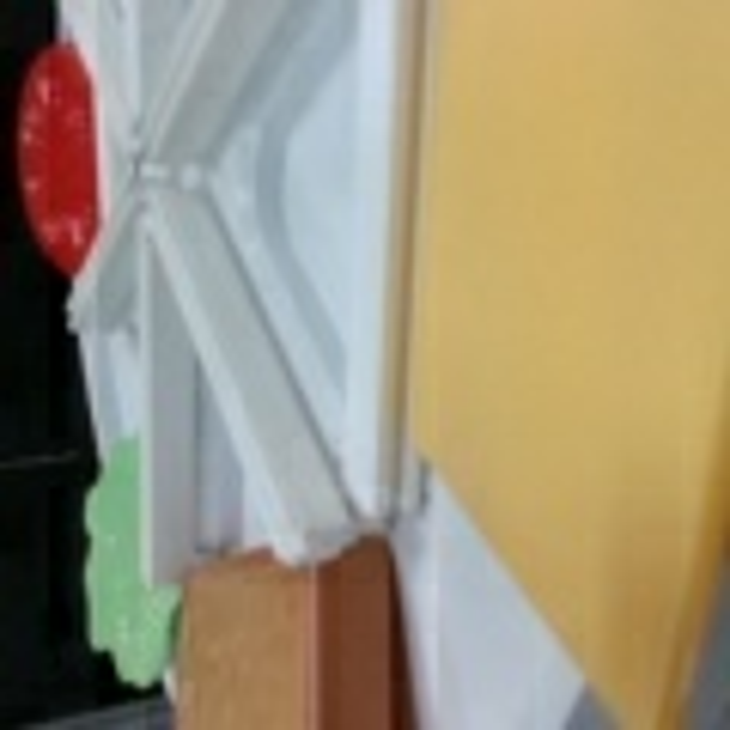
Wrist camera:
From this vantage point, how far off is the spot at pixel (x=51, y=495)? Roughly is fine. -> about 0.64 metres
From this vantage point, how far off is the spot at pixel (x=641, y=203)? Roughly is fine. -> about 0.07 metres
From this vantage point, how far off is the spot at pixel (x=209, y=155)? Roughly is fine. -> about 0.17 metres
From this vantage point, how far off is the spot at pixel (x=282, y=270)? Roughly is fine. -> about 0.16 metres
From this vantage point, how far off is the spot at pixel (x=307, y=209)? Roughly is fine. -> about 0.16 metres
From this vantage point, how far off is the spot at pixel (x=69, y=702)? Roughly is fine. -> about 0.68 metres
